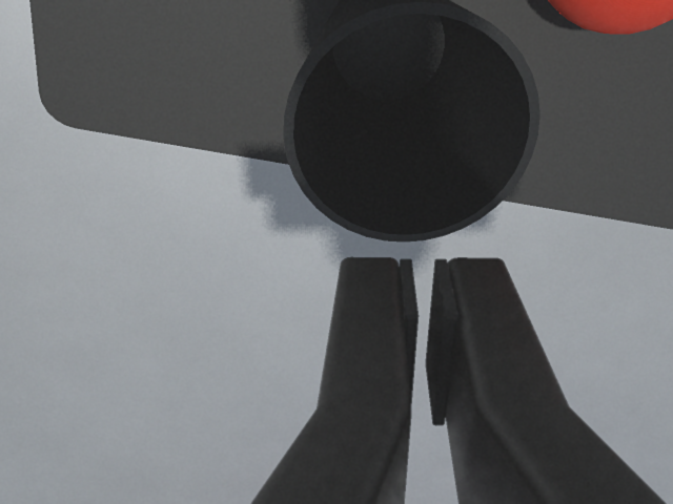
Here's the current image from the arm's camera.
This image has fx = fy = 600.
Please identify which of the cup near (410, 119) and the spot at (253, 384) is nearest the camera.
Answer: the cup near (410, 119)
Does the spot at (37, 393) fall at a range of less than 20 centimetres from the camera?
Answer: no
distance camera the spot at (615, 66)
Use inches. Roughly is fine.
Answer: 10 inches
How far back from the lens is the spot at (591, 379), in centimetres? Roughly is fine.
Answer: 39 centimetres
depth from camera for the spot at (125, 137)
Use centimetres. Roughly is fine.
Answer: 29 centimetres
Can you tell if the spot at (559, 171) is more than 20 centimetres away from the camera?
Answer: yes
